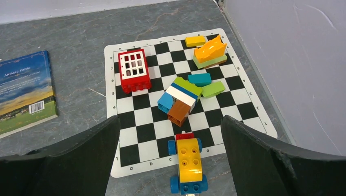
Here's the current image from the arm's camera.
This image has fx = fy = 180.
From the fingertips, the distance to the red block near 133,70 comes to 279 millimeters.
